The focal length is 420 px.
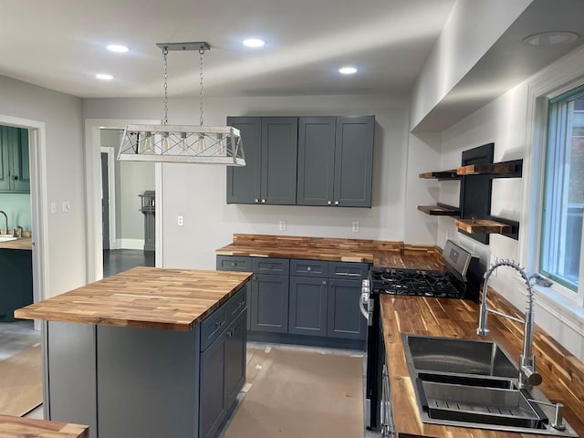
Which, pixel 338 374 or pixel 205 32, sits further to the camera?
pixel 338 374

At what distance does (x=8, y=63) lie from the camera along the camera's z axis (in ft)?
10.9

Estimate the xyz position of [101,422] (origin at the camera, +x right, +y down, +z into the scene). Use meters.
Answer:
(-1.00, 1.07, 2.19)

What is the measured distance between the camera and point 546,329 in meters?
1.70

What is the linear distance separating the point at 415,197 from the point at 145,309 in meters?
2.86

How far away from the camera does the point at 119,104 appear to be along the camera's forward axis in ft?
15.5

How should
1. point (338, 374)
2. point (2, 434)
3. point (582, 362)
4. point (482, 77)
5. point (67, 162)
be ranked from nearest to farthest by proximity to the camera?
point (2, 434) → point (582, 362) → point (482, 77) → point (338, 374) → point (67, 162)

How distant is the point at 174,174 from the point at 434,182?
9.08ft

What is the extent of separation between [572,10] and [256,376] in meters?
3.10

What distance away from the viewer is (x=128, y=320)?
79.0 inches

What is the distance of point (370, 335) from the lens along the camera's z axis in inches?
102

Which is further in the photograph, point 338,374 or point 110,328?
point 338,374

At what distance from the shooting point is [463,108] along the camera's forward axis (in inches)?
106

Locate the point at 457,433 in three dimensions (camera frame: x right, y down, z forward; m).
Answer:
(0.46, 0.60, 1.16)

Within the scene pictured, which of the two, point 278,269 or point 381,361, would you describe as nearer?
point 381,361

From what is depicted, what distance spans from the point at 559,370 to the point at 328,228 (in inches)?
118

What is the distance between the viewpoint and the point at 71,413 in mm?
2215

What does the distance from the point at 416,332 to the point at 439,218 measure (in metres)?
2.28

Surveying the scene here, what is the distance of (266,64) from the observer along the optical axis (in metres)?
3.17

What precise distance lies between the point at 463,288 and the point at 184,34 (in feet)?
7.68

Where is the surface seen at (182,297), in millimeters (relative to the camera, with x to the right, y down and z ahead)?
(-628, 451, 2383)

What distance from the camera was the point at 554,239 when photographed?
184cm

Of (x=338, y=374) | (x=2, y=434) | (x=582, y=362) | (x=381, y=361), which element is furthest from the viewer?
(x=338, y=374)
